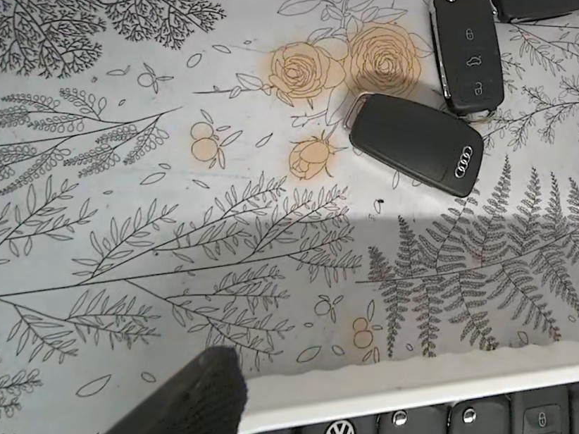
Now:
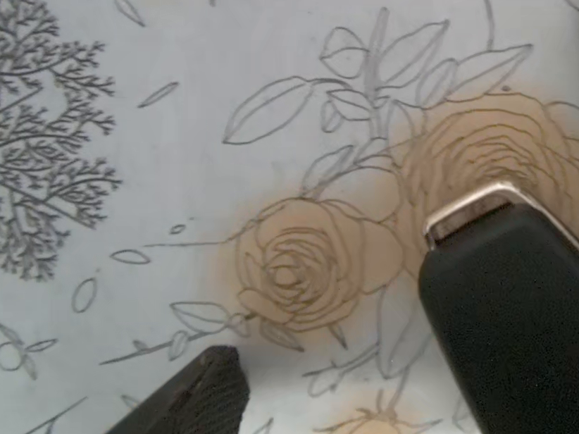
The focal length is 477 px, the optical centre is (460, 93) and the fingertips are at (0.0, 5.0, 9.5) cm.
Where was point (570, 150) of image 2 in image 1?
[415, 52]
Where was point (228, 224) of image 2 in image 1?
[271, 46]
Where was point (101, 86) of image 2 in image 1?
out of view
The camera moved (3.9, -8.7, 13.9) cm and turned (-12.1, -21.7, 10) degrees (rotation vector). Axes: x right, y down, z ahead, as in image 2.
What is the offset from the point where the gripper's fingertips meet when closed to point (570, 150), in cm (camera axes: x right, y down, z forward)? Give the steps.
Same point in image 1: (415, 52)
Lens distortion: small
Corrected for the turn = (415, 52) rotated by (12.1, 21.7, -10) degrees = (585, -64)
Disparity in y = -64 - 150 = -214 px
Pixels from centre = -64 - 93 = -157 px
Depth = (focal length * move down - pixels from centre * move ahead) / disparity = (477 * (-8.7) - (-157) * 13.9) / (-214) = (-4149.9 - (-2182.3)) / (-214) = -1967.6 / (-214) = 9.2 cm
Right of the camera = (x - centre x) * depth / focal length = (570 - 460) * 9.2 / 477 = 2.1 cm
Down from the camera = (y - centre y) * depth / focal length = (150 - 93) * 9.2 / 477 = 1.1 cm
Offset = (right, down, depth) - fingertips = (2.1, 1.1, 9.2) - (0.0, 5.0, 9.5) = (2.1, -3.9, -0.3) cm
Between the fingers? no
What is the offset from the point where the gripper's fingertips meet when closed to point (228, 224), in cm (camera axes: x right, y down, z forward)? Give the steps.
Same point in image 1: (271, 46)
Lens distortion: small
Corrected for the turn = (271, 46) rotated by (12.1, 21.7, -10) degrees = (444, -35)
Disparity in y = -35 - 224 = -259 px
Pixels from centre = -35 - 93 = -128 px
Depth = (focal length * move down - pixels from centre * move ahead) / disparity = (477 * (-8.7) - (-128) * 13.9) / (-259) = (-4149.9 - (-1779.2)) / (-259) = -2370.7 / (-259) = 9.2 cm
Right of the camera = (x - centre x) * depth / focal length = (228 - 460) * 9.2 / 477 = -4.5 cm
Down from the camera = (y - centre y) * depth / focal length = (224 - 93) * 9.2 / 477 = 2.5 cm
Offset = (right, down, depth) - fingertips = (-4.5, 2.5, 9.2) - (0.0, 5.0, 9.5) = (-4.5, -2.5, -0.3) cm
Between the fingers? no
